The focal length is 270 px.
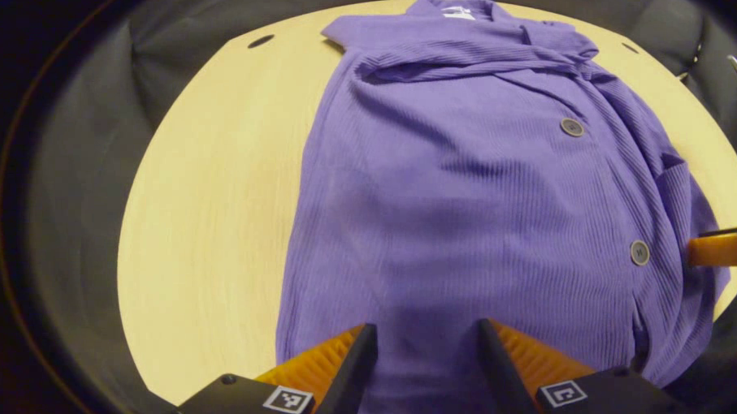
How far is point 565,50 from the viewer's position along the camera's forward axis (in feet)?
0.617

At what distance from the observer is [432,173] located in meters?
0.180

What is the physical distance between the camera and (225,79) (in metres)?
0.348

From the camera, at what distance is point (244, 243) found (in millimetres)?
195

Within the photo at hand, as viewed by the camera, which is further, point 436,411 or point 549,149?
point 549,149

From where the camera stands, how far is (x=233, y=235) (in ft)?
0.659

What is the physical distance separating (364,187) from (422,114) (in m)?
0.084

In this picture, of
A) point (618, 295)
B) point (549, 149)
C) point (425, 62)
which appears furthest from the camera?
point (425, 62)

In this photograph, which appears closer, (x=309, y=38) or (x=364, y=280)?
(x=364, y=280)

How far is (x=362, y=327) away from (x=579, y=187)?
0.194m

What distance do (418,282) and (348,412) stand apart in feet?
0.328

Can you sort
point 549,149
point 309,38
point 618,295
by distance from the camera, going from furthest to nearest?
point 309,38 > point 549,149 > point 618,295

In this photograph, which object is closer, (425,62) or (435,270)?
(435,270)

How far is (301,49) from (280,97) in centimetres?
14.8

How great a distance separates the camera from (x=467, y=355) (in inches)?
5.03

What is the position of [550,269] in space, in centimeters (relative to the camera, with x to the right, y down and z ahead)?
(11.5, 4.5, 13.2)

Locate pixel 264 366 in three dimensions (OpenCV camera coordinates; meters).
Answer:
(-0.087, 0.132, 0.151)

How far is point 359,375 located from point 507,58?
1.082 ft

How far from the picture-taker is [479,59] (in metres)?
0.208

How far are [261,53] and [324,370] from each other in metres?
0.516

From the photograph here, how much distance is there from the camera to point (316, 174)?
20.1cm

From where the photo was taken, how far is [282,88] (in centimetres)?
28.0

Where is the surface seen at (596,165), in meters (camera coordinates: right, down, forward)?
(0.182, -0.044, 0.150)
